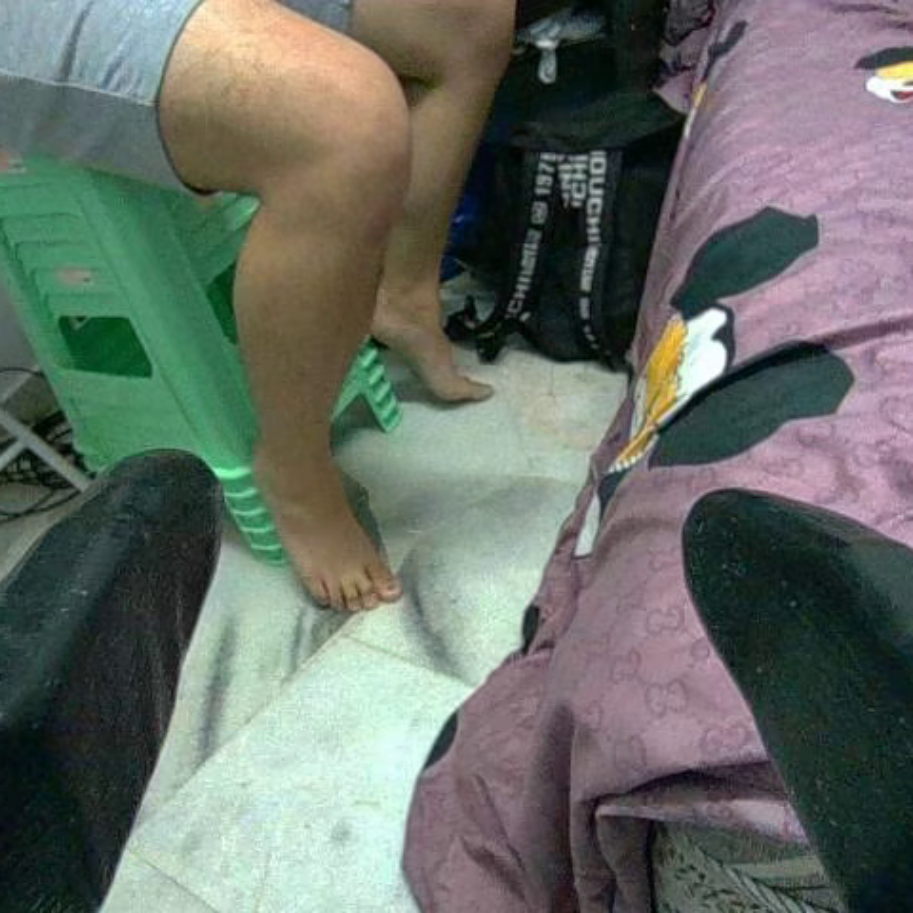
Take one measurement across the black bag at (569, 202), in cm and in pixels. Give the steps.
True span: about 33.6 cm
Opposite edges: (536, 346), (593, 102)
Span in pixels = sqrt((593 - 536)^2 + (346 - 102)^2) = 251 px
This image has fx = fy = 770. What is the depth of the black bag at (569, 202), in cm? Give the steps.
Distance from the camera = focal length * true span / span in pixels = 770 * 33.6 / 251 = 103.1 cm
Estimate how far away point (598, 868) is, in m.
0.335
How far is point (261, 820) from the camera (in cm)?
72.2
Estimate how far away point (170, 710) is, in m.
0.090
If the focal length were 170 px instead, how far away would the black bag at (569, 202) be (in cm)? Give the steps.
Distance from the camera = focal length * true span / span in pixels = 170 * 33.6 / 251 = 22.8 cm
